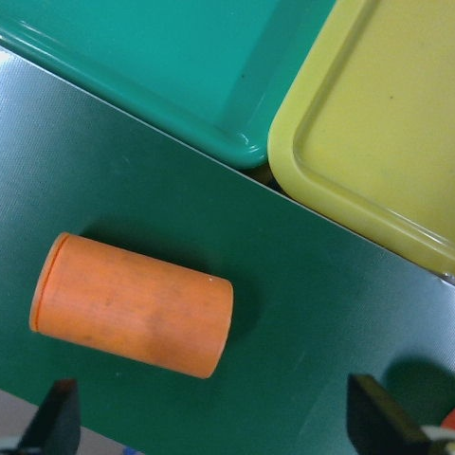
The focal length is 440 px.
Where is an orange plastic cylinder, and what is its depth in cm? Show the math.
Position in the image: (104, 298)
Edges: (38, 278), (226, 332)
Apparent span = sqrt((226 - 38)**2 + (332 - 278)**2) = 196 px
Actual span ~ 8.1 cm
Distance = focal length * actual span / apparent span = 440 * 8.1 / 196 = 18.2 cm
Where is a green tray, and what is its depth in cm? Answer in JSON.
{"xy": [204, 70], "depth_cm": 27.1}
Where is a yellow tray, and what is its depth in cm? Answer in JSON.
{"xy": [374, 137], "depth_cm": 27.9}
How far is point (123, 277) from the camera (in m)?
0.185
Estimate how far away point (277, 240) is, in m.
0.217
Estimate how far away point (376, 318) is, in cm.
22.4
